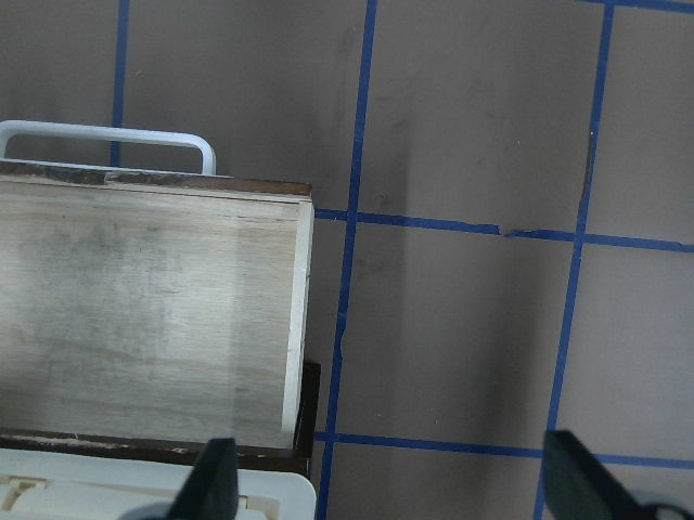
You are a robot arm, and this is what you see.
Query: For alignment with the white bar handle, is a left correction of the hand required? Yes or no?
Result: Yes.
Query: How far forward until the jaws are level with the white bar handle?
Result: 23 centimeters.
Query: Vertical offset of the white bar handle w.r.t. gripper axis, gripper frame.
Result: Up 14 centimeters.
